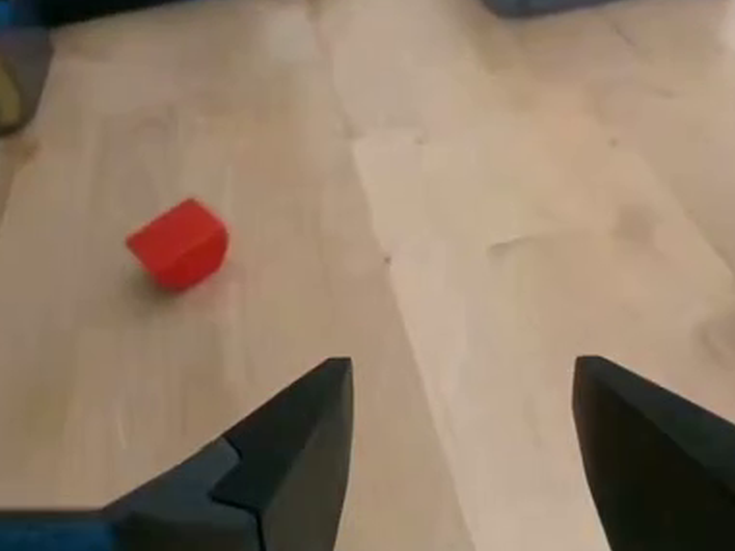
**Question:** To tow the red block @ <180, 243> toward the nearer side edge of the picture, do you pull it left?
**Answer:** Yes

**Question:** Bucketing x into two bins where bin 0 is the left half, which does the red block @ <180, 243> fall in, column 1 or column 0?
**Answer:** Column 0

